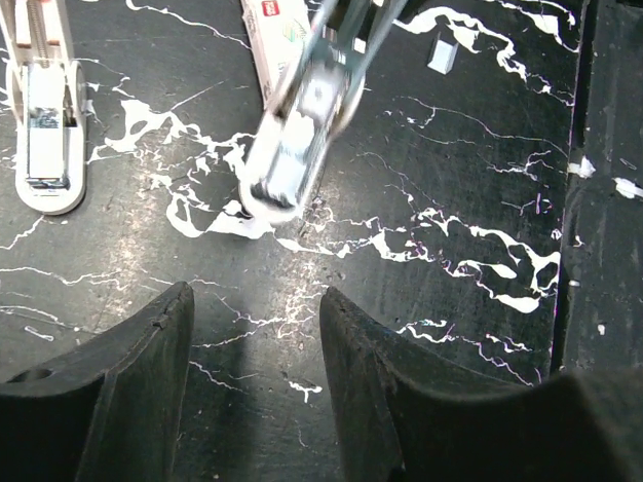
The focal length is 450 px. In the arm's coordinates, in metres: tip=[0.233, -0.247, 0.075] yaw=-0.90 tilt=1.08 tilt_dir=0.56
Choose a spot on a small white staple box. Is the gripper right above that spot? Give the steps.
Small white staple box: at (277, 24)
Spot straight below the gripper: (229, 302)
Gap right in the picture: about 0.017 m
Gap up in the picture: about 0.133 m
Picture right, in the arm's axes = (cos(yaw), sin(yaw)) = (cos(-0.90), sin(-0.90)) = (0.622, -0.783)
Picture up, in the arm's axes = (-sin(yaw), cos(yaw)) = (0.783, 0.622)
Move = gap right * picture right + gap up * picture up = 0.017 * (0.622, -0.783) + 0.133 * (0.783, 0.622) = (0.115, 0.069) m
New position = tip + move = (0.233, -0.247) + (0.115, 0.069) = (0.348, -0.178) m
Length of the move = sqrt(0.115^2 + 0.069^2) = 0.134 m
Lined up (within 0.02 m)? 0.134 >= 0.02, so no
